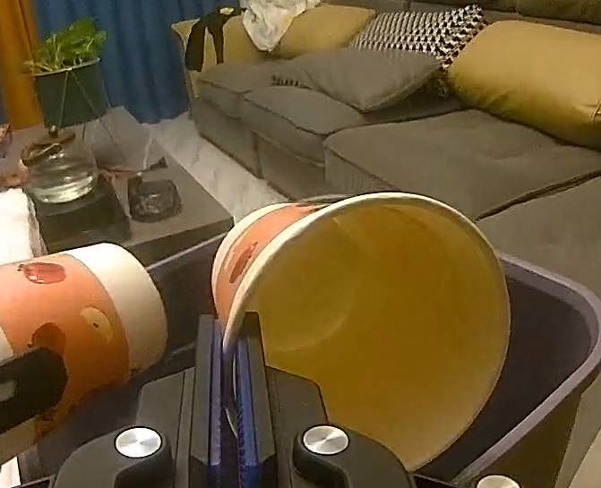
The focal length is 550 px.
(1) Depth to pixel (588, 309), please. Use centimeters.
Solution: 20 centimeters.
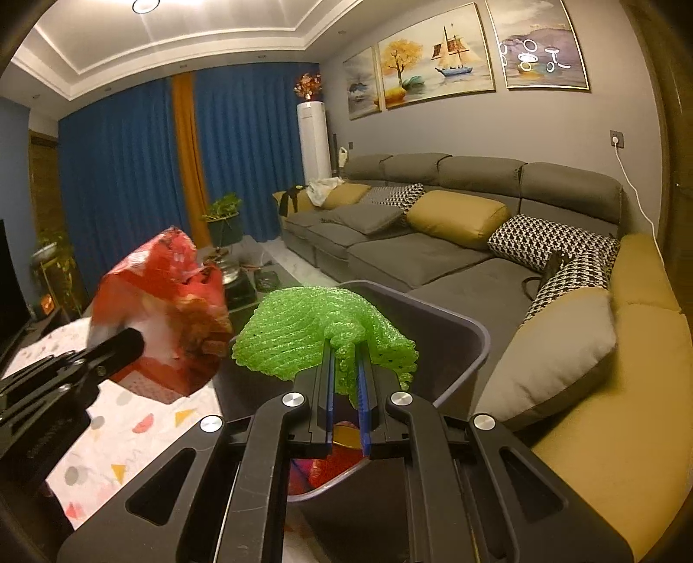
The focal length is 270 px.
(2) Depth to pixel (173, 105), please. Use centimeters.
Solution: 212 centimeters.
